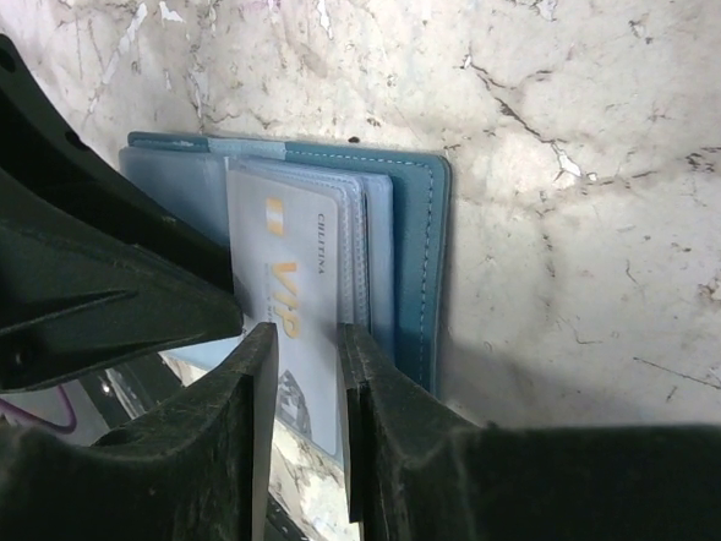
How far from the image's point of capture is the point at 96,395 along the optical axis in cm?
39.0

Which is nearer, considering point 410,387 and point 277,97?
point 410,387

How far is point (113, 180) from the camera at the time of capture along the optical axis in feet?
0.589

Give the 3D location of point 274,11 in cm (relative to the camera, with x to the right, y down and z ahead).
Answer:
(-2.6, -7.8, 15.8)

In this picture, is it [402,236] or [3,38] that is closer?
[402,236]

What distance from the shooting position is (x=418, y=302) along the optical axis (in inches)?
5.50

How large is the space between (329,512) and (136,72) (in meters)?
0.203

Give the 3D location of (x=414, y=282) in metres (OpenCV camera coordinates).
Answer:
(0.014, 0.003, 0.139)

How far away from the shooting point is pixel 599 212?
108 mm

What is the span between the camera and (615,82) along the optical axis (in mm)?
100

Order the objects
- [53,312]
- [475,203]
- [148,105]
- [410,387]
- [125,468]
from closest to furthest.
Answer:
[125,468], [410,387], [475,203], [53,312], [148,105]

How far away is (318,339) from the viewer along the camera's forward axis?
0.161 meters

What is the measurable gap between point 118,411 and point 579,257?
345 millimetres

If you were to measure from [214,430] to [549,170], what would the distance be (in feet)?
0.274

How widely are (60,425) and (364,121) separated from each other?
433 mm

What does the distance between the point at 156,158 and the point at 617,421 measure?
0.181 meters

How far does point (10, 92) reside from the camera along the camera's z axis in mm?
163

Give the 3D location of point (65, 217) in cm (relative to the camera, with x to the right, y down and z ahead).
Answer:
(-8.8, -1.6, 15.3)

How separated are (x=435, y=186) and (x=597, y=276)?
0.042m

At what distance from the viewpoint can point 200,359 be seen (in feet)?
0.717

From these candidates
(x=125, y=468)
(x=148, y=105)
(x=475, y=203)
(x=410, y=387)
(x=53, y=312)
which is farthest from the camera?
(x=148, y=105)

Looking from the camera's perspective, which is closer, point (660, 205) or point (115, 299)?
point (660, 205)

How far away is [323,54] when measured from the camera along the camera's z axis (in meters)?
0.149
